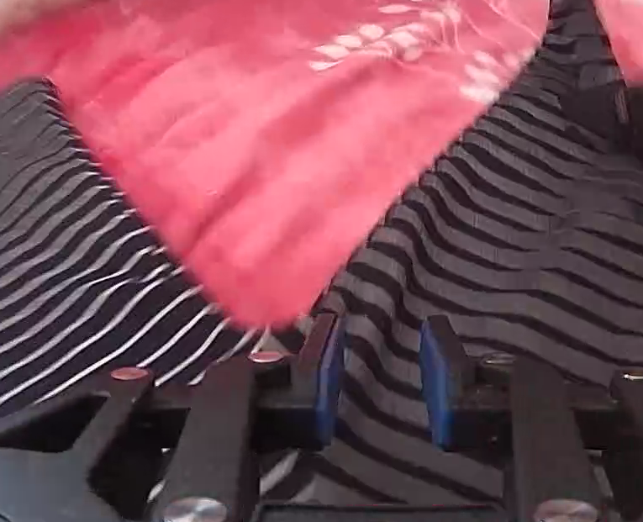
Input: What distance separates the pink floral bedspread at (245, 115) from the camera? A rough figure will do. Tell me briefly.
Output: About 0.28 metres from the camera.
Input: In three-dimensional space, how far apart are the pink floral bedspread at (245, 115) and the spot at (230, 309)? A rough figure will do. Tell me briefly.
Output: Close to 0.11 metres.
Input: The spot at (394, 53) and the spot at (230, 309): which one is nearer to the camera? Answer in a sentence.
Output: Pretty sure it's the spot at (230, 309).
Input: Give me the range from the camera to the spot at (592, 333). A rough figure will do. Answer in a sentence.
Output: I'd estimate 0.19 metres.
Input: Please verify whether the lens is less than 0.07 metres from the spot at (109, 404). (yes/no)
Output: no
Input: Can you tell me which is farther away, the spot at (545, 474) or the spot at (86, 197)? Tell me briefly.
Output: Farther: the spot at (86, 197)
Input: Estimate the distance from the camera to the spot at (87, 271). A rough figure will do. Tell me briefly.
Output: Roughly 0.21 metres from the viewpoint.
